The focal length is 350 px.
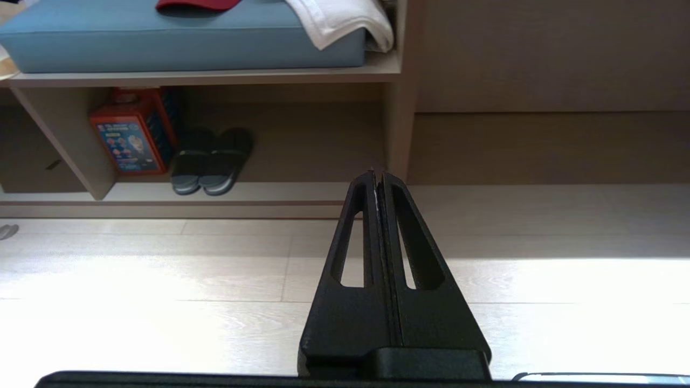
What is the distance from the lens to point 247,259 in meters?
0.89

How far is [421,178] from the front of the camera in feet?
3.57

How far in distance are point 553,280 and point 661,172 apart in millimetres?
600

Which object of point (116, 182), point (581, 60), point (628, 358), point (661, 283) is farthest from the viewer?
point (581, 60)

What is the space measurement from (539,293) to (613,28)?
0.91 metres

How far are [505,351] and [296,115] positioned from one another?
3.056ft

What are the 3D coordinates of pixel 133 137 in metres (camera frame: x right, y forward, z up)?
(-0.567, 0.923, 0.155)

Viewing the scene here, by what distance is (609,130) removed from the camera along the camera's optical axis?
1.22 meters

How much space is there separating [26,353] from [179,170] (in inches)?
20.37

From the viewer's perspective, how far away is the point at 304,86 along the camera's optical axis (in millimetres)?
1227

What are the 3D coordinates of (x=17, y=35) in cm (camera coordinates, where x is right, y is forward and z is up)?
(-62.4, 66.0, 30.4)

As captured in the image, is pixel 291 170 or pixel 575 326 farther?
pixel 291 170

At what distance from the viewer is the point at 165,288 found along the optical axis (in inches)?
32.97

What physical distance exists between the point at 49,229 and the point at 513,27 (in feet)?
4.96

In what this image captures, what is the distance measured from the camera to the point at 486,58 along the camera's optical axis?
3.863ft

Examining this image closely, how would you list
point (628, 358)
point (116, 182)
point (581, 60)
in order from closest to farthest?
point (628, 358) < point (116, 182) < point (581, 60)

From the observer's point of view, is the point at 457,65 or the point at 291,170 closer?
the point at 291,170

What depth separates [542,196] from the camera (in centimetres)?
102.0

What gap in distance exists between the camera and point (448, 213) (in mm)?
988

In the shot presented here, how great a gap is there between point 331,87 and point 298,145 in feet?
0.91

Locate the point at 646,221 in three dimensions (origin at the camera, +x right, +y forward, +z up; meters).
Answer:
(0.815, 0.942, -0.070)

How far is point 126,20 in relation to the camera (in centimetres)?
66.1

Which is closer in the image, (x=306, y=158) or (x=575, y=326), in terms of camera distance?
(x=575, y=326)
